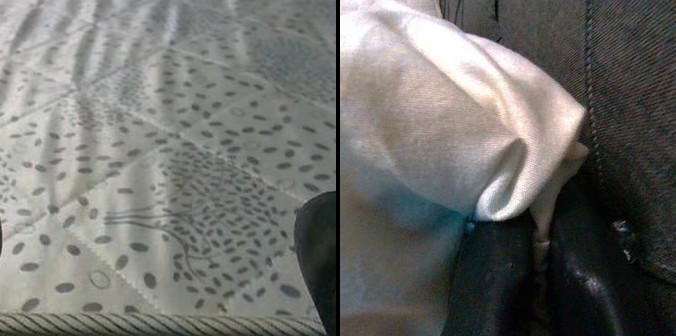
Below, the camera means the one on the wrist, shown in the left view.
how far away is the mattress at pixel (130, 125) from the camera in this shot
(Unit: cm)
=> 31.6
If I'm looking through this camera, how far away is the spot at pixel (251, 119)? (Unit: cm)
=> 31.7
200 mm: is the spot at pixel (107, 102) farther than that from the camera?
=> Yes
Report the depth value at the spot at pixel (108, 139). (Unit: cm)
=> 30.4
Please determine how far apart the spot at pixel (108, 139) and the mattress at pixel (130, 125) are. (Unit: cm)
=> 2.0
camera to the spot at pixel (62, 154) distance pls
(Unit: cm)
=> 29.3
